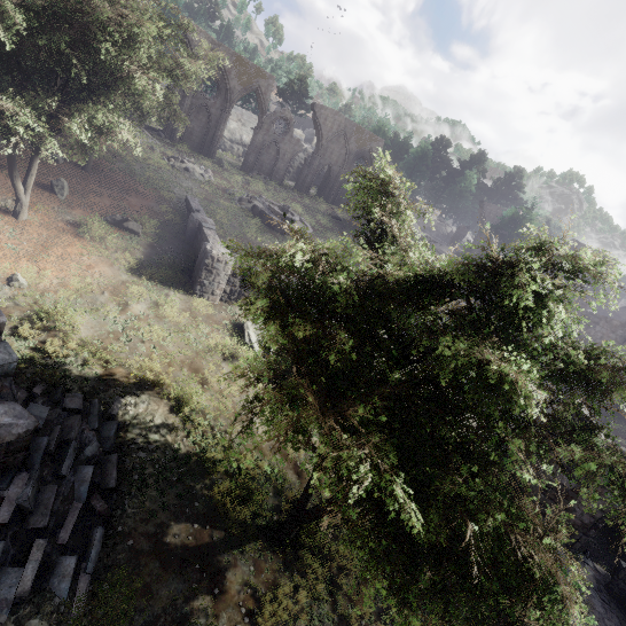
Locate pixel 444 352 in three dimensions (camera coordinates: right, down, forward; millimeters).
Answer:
(1905, 558, 5442)

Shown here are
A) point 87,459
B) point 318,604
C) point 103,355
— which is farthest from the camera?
point 103,355

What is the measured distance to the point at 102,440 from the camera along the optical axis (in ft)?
31.5

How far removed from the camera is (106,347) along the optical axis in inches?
486

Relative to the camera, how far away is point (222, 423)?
40.4ft

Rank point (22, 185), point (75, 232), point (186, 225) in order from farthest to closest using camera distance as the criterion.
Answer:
point (186, 225) → point (75, 232) → point (22, 185)

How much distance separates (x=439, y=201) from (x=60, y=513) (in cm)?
8222

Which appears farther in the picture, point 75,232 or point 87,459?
point 75,232

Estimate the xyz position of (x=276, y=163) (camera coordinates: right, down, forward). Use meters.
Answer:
(-4.15, -17.00, 40.70)

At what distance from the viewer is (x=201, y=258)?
56.2 ft

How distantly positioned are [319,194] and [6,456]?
43504mm

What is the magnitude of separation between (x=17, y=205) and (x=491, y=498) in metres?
18.4

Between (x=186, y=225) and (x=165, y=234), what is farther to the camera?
(x=186, y=225)

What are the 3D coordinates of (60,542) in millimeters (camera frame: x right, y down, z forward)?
(-5147, 4639, 7458)

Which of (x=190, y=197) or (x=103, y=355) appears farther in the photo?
(x=190, y=197)

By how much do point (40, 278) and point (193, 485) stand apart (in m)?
9.20

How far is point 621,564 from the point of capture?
1602cm

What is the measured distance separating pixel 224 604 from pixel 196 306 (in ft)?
37.3

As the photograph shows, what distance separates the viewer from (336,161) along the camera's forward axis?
4439cm

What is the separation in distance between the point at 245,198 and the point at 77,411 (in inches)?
936

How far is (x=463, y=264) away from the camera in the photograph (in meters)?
5.49

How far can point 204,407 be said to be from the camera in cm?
1235

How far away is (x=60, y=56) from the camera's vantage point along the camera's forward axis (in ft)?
38.0
